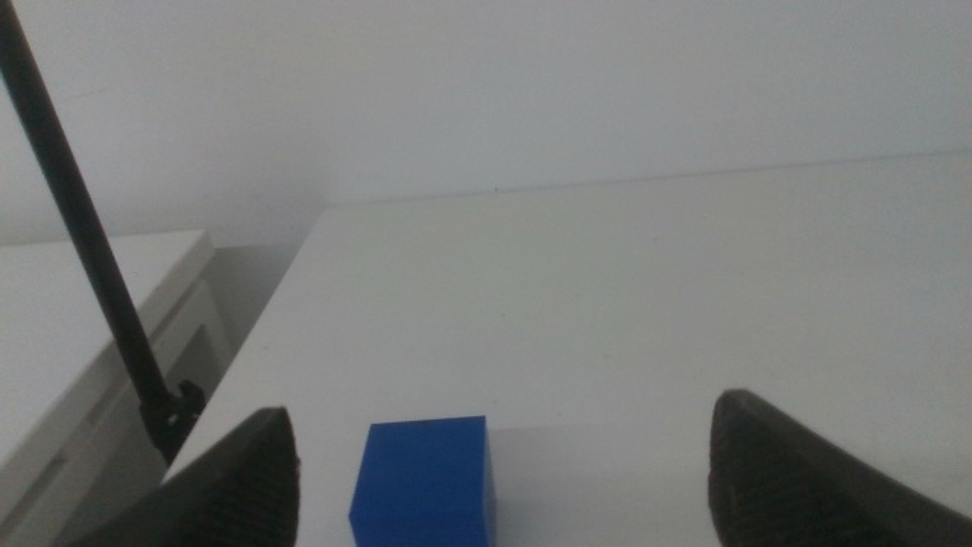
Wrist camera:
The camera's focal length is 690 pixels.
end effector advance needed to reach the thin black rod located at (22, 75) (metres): 0.29
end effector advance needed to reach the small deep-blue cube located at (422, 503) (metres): 0.11
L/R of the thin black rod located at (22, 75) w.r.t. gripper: left
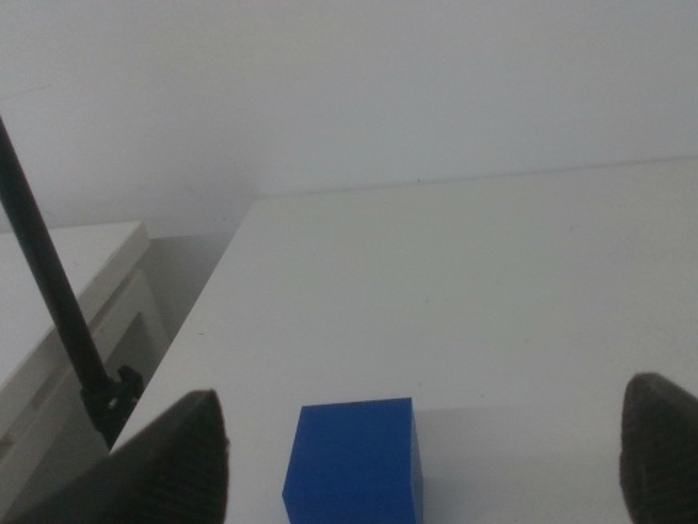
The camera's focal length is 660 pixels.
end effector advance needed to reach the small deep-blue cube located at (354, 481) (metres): 0.11
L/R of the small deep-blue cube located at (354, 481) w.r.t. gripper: left
